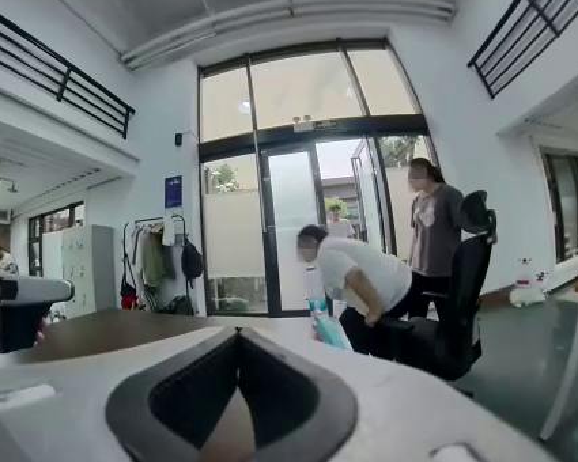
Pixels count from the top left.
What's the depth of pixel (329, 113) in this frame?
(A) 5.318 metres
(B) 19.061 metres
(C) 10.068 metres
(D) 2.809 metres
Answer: (D) 2.809 metres
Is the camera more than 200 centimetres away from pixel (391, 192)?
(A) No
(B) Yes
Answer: (B) Yes
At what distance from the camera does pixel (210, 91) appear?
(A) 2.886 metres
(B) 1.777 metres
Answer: (A) 2.886 metres
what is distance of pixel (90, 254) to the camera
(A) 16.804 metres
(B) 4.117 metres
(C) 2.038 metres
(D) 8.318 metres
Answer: (C) 2.038 metres
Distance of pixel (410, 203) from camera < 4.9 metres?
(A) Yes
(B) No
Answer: (A) Yes
